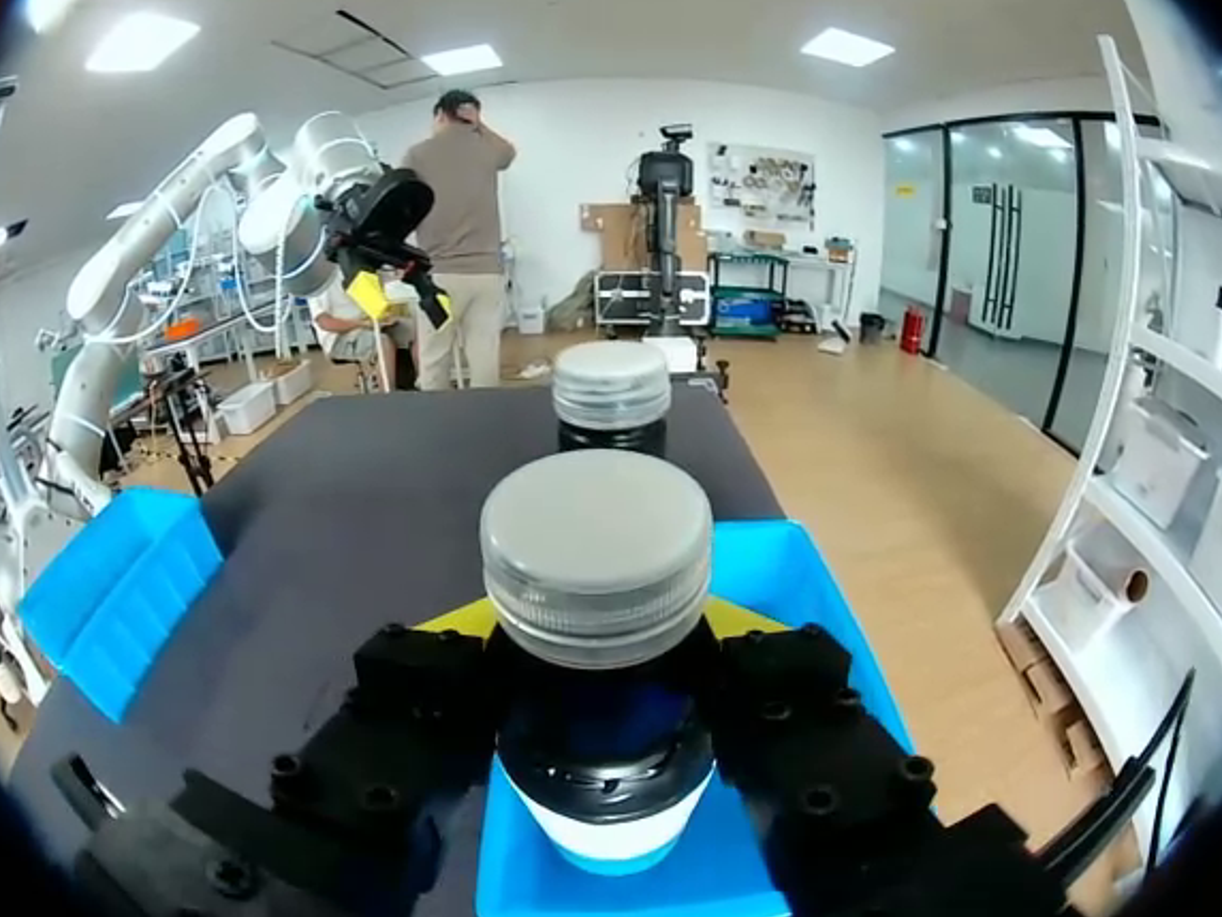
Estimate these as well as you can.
### Width across the pale grey ribbed screw cap, please.
Approximately 1.6 in

